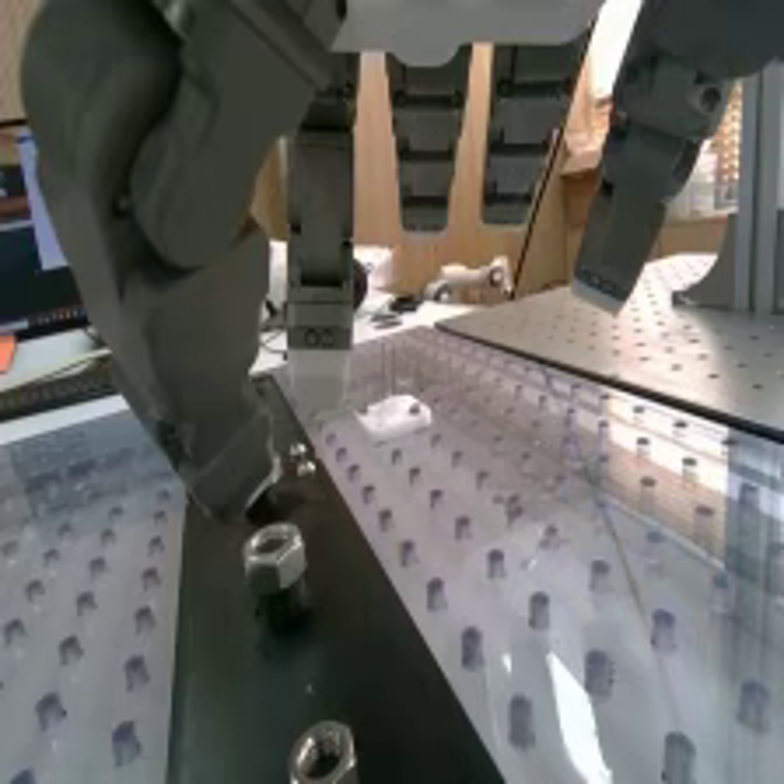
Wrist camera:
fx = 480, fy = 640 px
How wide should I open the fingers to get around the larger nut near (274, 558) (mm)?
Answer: ~18 millimeters
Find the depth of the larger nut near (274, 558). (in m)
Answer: ~0.148 meters
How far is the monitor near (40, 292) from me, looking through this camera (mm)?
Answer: ~961 millimeters
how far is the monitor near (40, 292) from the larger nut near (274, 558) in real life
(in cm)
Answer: ~107.9 centimeters
